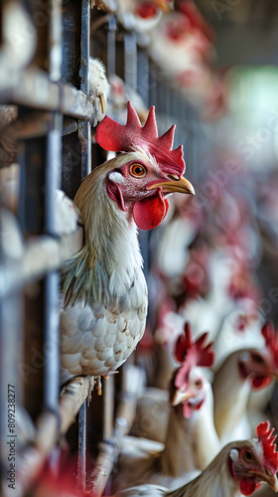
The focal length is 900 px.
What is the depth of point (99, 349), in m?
0.740
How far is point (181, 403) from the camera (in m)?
0.993
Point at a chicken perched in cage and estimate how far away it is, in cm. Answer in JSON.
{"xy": [116, 246], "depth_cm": 75.3}
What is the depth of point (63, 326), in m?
0.718
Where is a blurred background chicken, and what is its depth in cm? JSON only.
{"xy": [179, 424], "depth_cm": 99.3}
